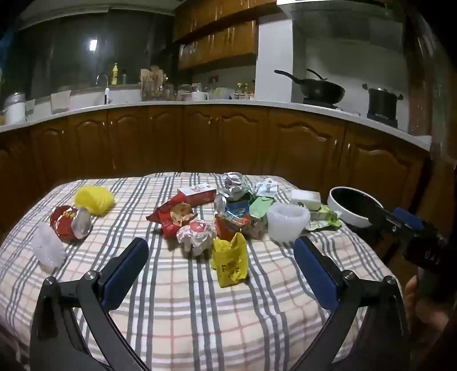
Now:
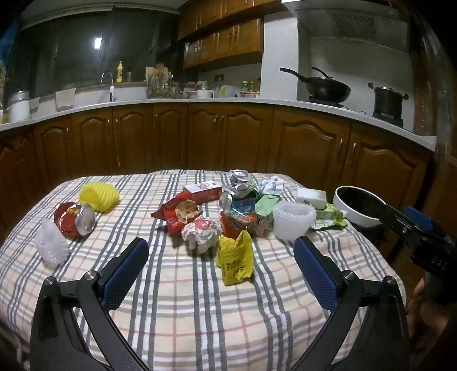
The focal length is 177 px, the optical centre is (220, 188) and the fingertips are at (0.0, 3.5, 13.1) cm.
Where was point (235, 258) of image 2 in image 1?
[230, 260]
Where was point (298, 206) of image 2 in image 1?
[292, 208]
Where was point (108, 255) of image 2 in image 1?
[104, 258]
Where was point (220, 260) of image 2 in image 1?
[215, 262]
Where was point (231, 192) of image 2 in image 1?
[226, 194]
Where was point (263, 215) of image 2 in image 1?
[257, 217]
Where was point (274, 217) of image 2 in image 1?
[268, 219]
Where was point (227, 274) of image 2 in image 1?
[223, 276]
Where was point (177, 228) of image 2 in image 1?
[172, 231]
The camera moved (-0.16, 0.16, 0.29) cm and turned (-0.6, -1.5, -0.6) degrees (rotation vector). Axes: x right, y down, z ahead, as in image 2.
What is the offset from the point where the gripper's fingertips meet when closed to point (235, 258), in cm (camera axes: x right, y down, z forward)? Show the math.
Match in image 1: (230, 260)
Lens distortion: small
With the camera's turn undone = (230, 260) rotated by (0.6, 1.5, 0.6) degrees = (234, 258)
Shift in x = 234 - 235 = -1 px, too small to triangulate
Depth ≈ 20.6 cm
Right of the camera ≈ 1.8 cm
Down from the camera ≈ 8.7 cm
From the fingertips = (right, down, depth) - fingertips = (1.8, 8.7, 20.6) - (0.0, 3.5, 13.1) = (1.8, 5.2, 7.5) cm
Between the fingers? no
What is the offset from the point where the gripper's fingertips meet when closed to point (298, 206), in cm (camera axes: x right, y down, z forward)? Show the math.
Match in image 1: (292, 208)
Lens distortion: small
With the camera's turn undone = (292, 208) rotated by (0.6, 1.5, 0.6) degrees = (297, 207)
Shift in x = 297 - 298 = -1 px, too small to triangulate
Depth ≈ 30.7 cm
Right of the camera ≈ 14.7 cm
Down from the camera ≈ 3.5 cm
From the fingertips = (right, down, depth) - fingertips = (14.7, 3.5, 30.7) - (0.0, 3.5, 13.1) = (14.7, 0.0, 17.6) cm
Between the fingers? no
